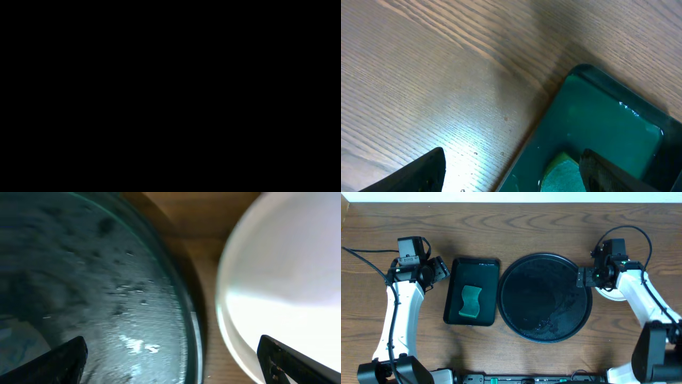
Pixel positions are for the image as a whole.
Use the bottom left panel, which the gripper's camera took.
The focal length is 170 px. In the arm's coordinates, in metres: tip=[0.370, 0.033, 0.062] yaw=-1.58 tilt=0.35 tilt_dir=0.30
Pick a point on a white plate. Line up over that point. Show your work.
White plate: at (282, 283)
Spot straight below the gripper: (177, 316)
Offset right in the picture ≈ 0.091 m
Offset up in the picture ≈ 0.034 m
Picture right, in the arm's axes = (cos(yaw), sin(yaw)) = (cos(-1.58), sin(-1.58)) = (-0.009, -1.000)
Picture up, in the arm's axes = (-sin(yaw), cos(yaw)) = (1.000, -0.009)
Move = offset right * picture right + offset up * picture up = 0.091 * (-0.009, -1.000) + 0.034 * (1.000, -0.009) = (0.033, -0.091) m
Target = tip + move = (0.370, 0.033) + (0.033, -0.091) = (0.403, -0.058) m
Distance to move = sqrt(0.033^2 + (-0.091)^2) = 0.097 m
Lined up before moving (within 0.02 m)? 0.097 >= 0.02, so no
